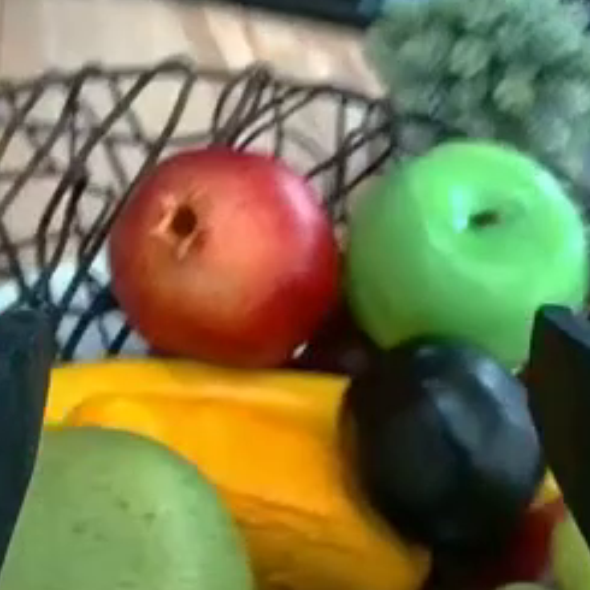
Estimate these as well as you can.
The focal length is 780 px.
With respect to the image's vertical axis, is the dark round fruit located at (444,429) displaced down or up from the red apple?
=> Down
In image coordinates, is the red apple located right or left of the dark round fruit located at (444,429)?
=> Left
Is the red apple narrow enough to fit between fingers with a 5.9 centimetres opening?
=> Nope
